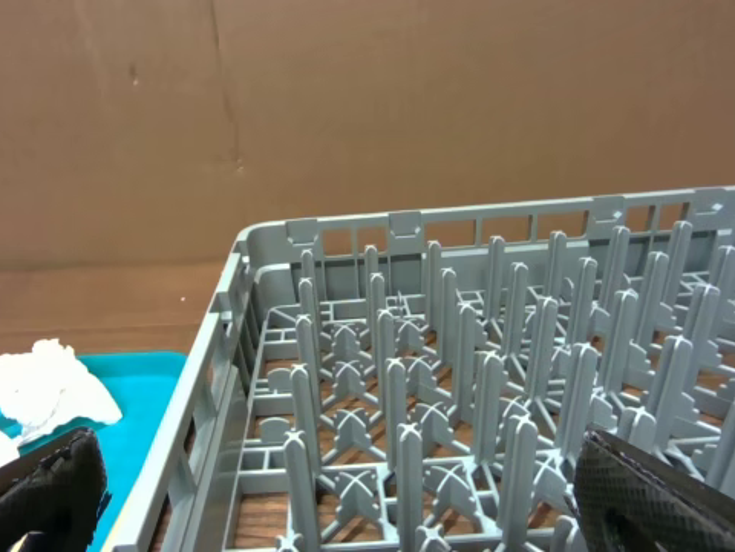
How far is pixel column 158, row 379 from where the picture was taken? Give it in m. A rough figure will do. Answer in a sentence.
The depth is 0.41 meters.
So how far away from us is pixel column 201, row 413 in this picture? Give it in m. A rough figure will do. Tell me briefly.
Estimated at 0.26 meters.
Between pixel column 521, row 500 and pixel column 314, row 509, how far is it? Give it in m. A rough figure will do. Tell me briefly.
About 0.10 meters.
which one closer to camera, pixel column 141, row 128 or pixel column 314, row 509? Answer in a sentence.
Pixel column 314, row 509 is in front.
